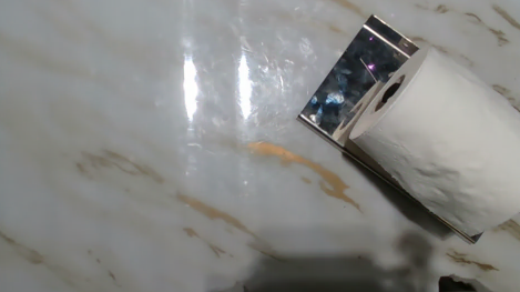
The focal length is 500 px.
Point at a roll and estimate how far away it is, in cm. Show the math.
Location: (440, 130)
Opposite edges: (413, 197), (499, 95)
Apparent size = √((499 - 413)² + (197 - 95)²) = 133 px
Actual size ≈ 8.6 cm
Distance from the camera = focal length × actual size / apparent size = 500 × 8.6 / 133 = 32.3 cm
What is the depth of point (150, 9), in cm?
42.1
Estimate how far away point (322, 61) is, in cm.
42.3
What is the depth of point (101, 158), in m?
0.42
